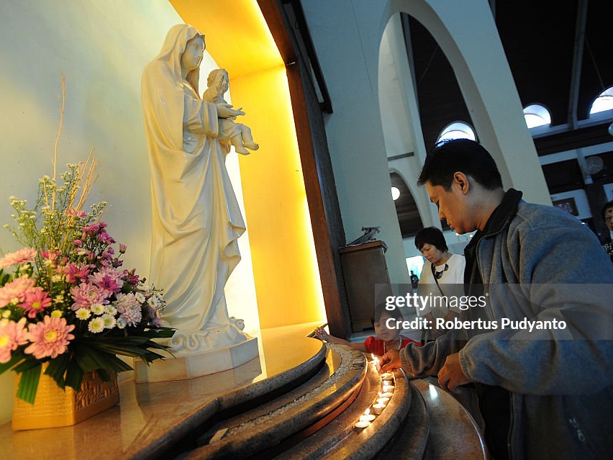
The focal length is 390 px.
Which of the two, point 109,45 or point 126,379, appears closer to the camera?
point 126,379

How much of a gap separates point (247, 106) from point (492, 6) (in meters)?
13.7

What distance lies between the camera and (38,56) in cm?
237

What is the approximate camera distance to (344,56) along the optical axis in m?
7.00

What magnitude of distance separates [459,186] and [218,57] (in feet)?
15.3

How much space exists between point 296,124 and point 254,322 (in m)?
2.51

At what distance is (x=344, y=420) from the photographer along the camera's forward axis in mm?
1488

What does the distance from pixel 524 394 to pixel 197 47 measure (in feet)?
8.64

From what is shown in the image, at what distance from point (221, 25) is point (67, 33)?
7.20 ft

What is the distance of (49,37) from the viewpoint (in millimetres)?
2494

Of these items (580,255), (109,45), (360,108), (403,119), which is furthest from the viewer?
(403,119)

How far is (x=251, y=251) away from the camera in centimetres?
508

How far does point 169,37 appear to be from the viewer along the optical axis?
256 centimetres

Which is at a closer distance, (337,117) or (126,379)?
(126,379)

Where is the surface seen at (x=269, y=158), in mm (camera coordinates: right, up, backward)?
(-498, 965, -5210)

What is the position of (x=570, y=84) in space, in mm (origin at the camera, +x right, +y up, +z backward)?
(11095, 6098, -16419)

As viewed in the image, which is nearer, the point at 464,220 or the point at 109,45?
the point at 464,220

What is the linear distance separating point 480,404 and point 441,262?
6.40ft

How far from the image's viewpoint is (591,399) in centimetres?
96

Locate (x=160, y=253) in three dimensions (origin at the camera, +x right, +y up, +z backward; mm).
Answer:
(-880, -139, -2337)

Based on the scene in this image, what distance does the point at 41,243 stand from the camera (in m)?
1.64

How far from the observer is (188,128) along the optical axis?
2.44 metres

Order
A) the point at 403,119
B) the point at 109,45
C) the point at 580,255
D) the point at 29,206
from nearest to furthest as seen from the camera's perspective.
the point at 580,255, the point at 29,206, the point at 109,45, the point at 403,119
